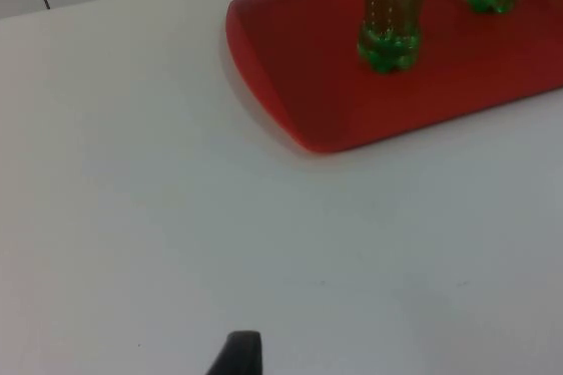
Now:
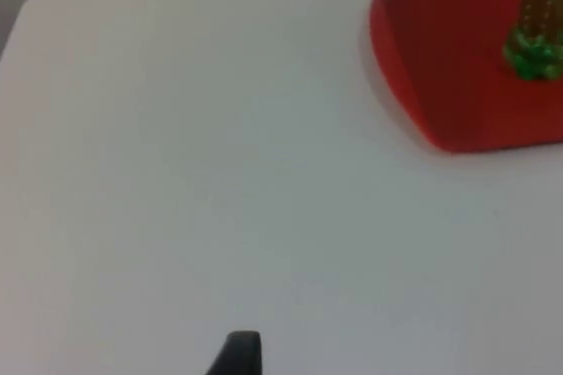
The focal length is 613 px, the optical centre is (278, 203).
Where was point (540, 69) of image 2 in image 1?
[393, 61]
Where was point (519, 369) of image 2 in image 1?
[418, 353]
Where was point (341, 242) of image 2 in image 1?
[232, 260]
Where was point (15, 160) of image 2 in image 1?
out of view
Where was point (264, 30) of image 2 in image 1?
[122, 56]
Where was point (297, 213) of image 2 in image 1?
[183, 239]
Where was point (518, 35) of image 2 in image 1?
[368, 31]
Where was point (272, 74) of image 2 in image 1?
[138, 101]
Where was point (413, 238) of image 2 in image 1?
[301, 243]
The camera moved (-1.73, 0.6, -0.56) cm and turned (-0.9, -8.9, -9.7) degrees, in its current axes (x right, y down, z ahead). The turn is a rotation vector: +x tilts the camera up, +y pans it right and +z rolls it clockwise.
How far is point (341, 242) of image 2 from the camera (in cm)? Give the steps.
Same point in image 1: (232, 260)
Lens distortion: small
Corrected for the turn = (232, 260) rotated by (0.9, 8.9, 9.7) degrees = (319, 250)
Shift in x = 319 - 341 = -22 px
Pixels from centre = 319 - 278 = 41 px
Depth = (focal length * move right - pixels from centre * move ahead) / shift = (613 * (-1.73) - 41 * (-0.56)) / (-22) = (-1060.49 - (-22.96)) / (-22) = -1037.53 / (-22) = 47.2 cm
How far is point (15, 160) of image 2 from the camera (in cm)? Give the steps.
Same point in image 1: out of view, so can't triangulate
Depth by eye: about 55.8 cm
